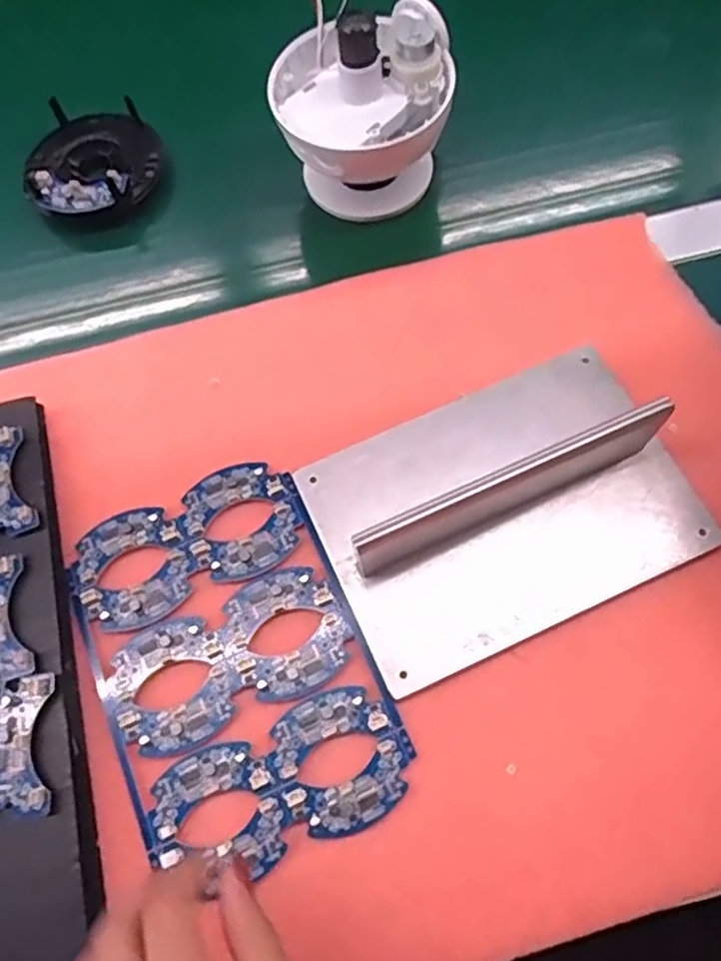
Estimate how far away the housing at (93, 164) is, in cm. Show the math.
Edge pixels: (24, 164), (163, 163)
True span ≈ 10.3 cm
Span in the image = √((163 - 24)² + (164 - 163)²) = 139 px
Focal length ≈ 680 px
Depth = focal length × true span / span in the image = 680 × 10.3 / 139 = 50.4 cm
